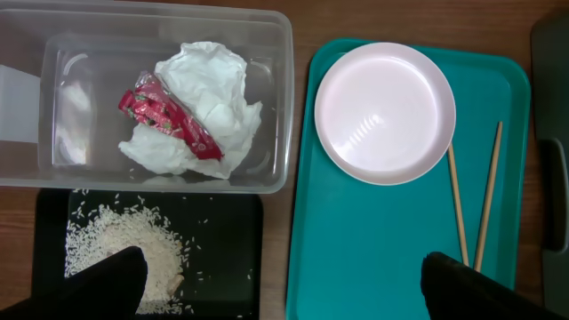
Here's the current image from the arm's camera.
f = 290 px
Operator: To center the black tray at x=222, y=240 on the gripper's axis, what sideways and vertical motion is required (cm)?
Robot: Aligning the claw with the black tray at x=222, y=240 in the tool frame takes 8.3 centimetres to the left and 19.2 centimetres down.
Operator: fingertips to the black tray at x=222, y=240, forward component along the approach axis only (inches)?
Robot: 8.9 inches or so.
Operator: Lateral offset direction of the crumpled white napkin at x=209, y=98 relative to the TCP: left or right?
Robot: Left, no doubt.
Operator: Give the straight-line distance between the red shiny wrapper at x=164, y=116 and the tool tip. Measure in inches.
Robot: It's 12.2 inches.
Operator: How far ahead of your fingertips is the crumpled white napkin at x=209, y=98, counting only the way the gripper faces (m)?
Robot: Roughly 0.282 metres ahead of the tips.
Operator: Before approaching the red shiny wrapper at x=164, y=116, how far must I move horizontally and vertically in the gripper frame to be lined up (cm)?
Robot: The sideways and vertical offset from the gripper's axis to the red shiny wrapper at x=164, y=116 is 14.7 centimetres to the left and 3.4 centimetres down.
